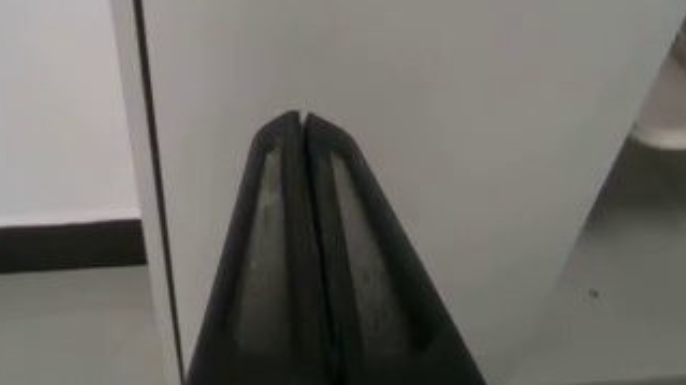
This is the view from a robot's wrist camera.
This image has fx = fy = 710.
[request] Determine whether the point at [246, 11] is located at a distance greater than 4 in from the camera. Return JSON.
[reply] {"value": true}
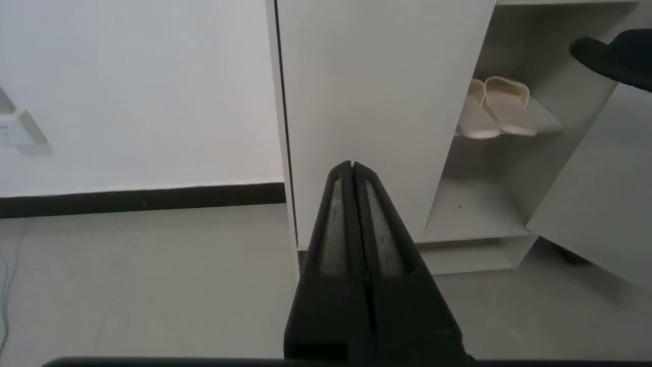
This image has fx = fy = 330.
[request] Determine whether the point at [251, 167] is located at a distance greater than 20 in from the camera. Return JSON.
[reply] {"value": true}
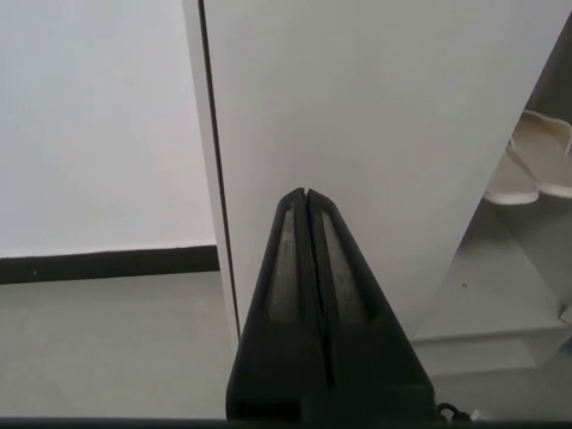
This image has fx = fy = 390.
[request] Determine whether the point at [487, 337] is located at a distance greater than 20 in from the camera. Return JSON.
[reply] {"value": true}
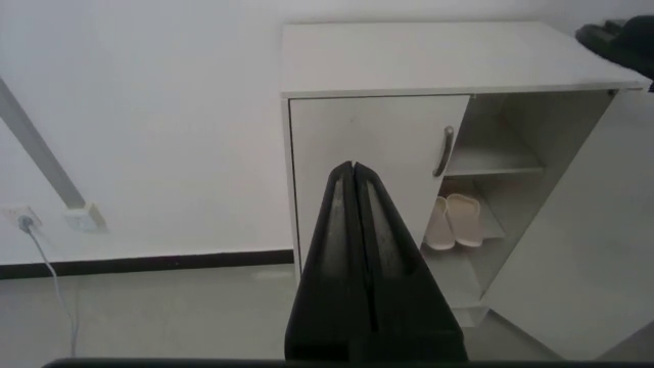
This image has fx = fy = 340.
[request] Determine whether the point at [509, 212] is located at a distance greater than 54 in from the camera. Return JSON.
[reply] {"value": false}
